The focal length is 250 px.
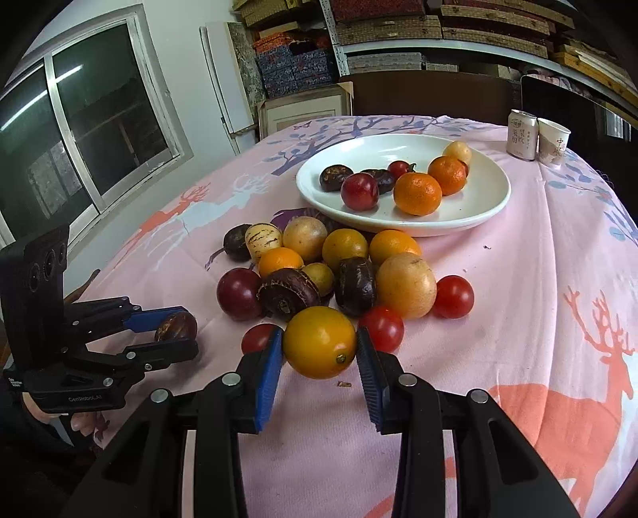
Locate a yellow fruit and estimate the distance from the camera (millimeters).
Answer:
[319,342], 108 millimeters

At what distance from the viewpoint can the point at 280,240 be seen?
0.217 metres

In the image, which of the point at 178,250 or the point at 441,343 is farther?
the point at 178,250

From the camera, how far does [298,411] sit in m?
0.127

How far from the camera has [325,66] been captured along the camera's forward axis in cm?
105.6

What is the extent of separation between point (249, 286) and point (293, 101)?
144.8 centimetres

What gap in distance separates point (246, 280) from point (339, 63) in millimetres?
1390

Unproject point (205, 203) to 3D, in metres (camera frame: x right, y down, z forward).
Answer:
(-0.195, -0.115, 0.372)

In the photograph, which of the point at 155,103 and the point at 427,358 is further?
the point at 155,103

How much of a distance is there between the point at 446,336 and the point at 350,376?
6.7 cm

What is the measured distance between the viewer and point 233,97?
3.910 feet

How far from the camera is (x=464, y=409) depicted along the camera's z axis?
2.51 inches

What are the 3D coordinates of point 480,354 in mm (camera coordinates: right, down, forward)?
(100, 52, 123)

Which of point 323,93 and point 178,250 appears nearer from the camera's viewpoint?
point 178,250

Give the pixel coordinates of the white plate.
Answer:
(470,217)

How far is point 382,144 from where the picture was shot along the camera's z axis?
343 mm

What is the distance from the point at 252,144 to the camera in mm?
1475

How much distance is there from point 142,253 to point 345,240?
1.046 ft

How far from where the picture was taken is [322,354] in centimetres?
10.7
